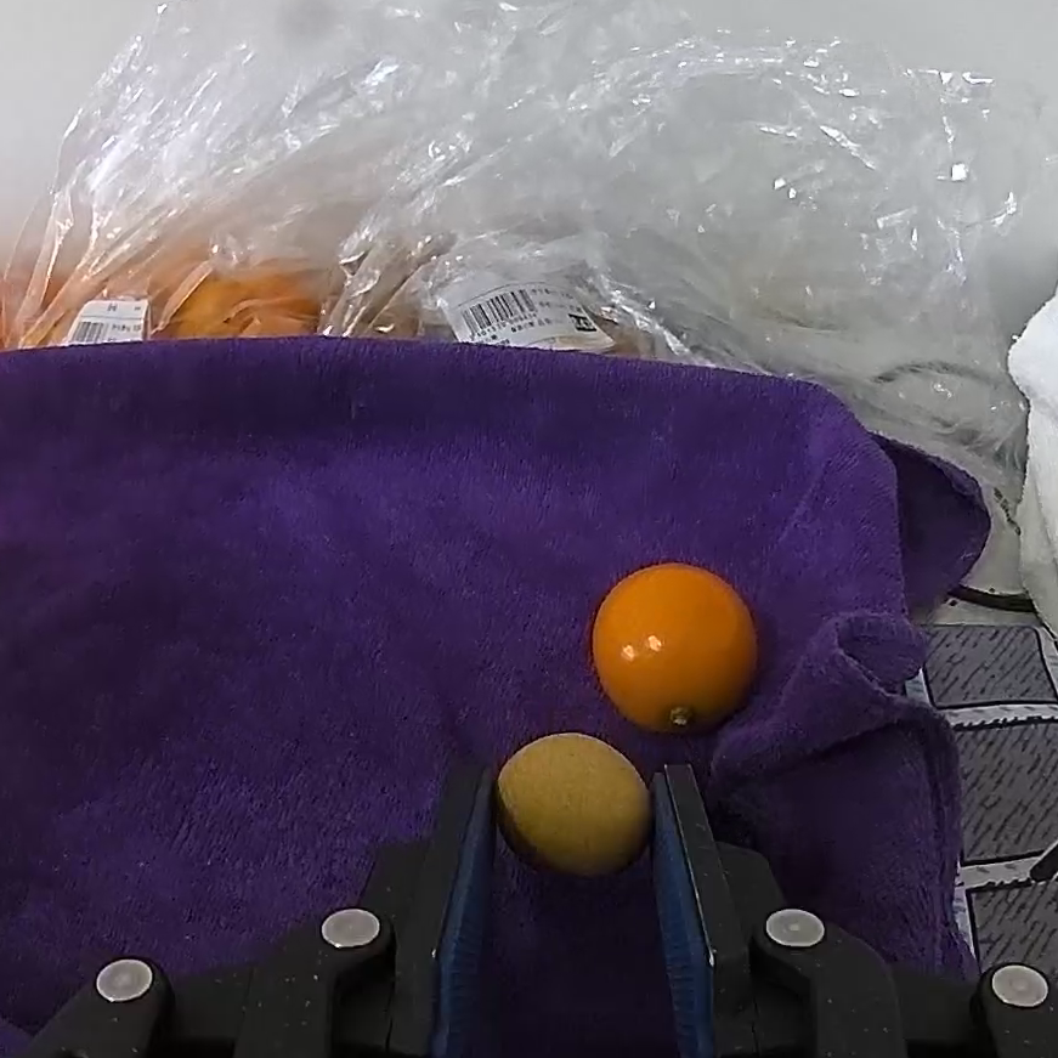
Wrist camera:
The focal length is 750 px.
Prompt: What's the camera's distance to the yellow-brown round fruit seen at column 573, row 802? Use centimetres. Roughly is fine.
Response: 11 cm

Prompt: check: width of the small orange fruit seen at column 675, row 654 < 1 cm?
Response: no

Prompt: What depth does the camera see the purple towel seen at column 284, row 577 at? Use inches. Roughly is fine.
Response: 7 in

